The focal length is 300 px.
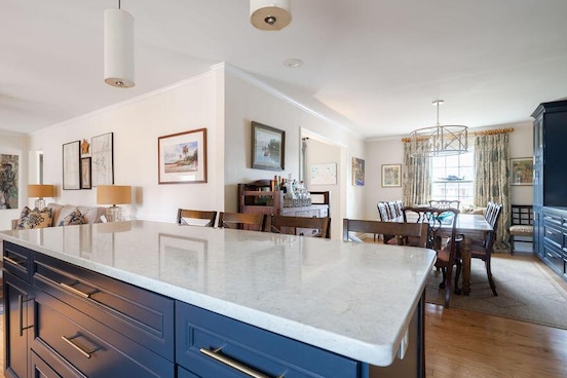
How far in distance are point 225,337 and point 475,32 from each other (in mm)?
3097

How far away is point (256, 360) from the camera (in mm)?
594

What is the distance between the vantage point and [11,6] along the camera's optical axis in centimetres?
207

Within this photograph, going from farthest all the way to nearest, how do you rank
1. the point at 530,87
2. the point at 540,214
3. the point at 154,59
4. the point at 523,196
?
the point at 523,196
the point at 540,214
the point at 530,87
the point at 154,59

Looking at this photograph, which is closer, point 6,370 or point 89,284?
point 89,284

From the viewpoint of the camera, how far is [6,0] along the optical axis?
2002mm

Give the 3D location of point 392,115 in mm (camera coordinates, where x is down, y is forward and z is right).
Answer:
(-1274, 5328, 1895)

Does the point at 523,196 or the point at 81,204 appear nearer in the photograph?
the point at 81,204

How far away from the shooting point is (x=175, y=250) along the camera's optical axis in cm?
117

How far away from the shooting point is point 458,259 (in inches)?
136

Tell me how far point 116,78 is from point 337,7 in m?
1.60

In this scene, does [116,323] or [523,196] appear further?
[523,196]

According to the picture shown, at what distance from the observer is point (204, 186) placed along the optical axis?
333cm

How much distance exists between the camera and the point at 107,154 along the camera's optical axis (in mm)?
4453

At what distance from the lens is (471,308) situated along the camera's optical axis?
114 inches

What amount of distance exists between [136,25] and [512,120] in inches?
258

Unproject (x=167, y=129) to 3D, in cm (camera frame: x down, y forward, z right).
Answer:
(-74, 366, -146)

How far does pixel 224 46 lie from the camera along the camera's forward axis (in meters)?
2.73

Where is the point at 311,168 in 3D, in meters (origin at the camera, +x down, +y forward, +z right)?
(-0.45, 6.88, 0.64)

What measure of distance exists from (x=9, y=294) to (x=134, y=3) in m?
2.00

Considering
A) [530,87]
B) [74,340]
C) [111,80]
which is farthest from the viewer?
[530,87]

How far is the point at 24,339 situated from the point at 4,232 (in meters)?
0.63

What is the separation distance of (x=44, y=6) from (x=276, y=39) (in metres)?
1.74
